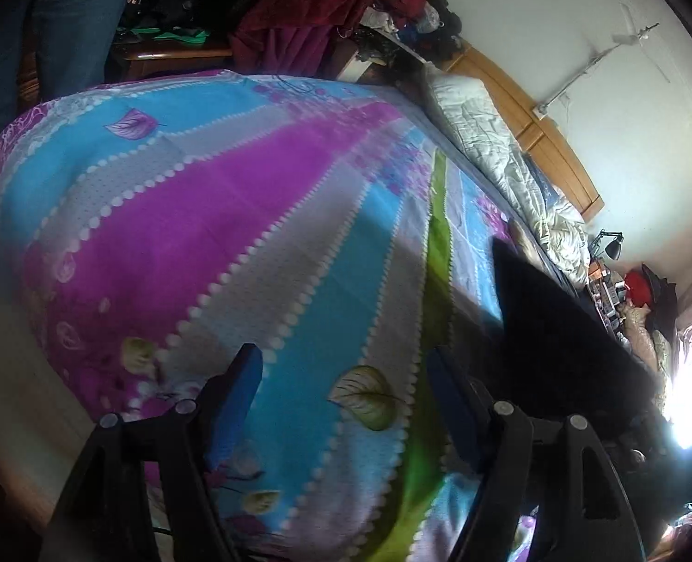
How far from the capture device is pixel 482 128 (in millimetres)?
1062

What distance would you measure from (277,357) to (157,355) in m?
0.058

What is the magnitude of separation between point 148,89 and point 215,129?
3.88 inches

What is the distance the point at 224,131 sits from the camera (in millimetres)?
210

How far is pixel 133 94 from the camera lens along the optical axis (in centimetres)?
16.1

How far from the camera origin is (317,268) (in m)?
0.186

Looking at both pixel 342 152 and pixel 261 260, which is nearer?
pixel 261 260

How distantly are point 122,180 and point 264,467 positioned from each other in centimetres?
17.4

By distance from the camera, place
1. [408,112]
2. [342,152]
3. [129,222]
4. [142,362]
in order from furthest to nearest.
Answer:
[408,112] > [342,152] > [129,222] > [142,362]

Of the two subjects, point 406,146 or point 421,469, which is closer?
point 421,469

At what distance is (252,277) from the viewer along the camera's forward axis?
0.492ft

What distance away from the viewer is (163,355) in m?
0.099

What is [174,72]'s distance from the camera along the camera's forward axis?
1.556ft

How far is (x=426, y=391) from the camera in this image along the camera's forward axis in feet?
0.604

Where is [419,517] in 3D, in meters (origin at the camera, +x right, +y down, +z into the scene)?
(0.045, 0.143, 0.123)

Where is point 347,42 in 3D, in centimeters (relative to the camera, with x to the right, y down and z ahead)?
(1.2, -93.3, 81.9)

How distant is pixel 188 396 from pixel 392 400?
117 millimetres

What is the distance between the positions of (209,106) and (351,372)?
27.0cm

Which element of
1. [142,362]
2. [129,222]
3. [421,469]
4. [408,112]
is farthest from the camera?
[408,112]

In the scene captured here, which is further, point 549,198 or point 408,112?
point 549,198

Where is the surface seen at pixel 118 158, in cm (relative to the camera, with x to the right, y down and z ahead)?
(-14.7, -8.0, 12.6)

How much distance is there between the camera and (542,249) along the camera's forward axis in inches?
43.71

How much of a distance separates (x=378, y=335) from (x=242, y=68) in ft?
2.815
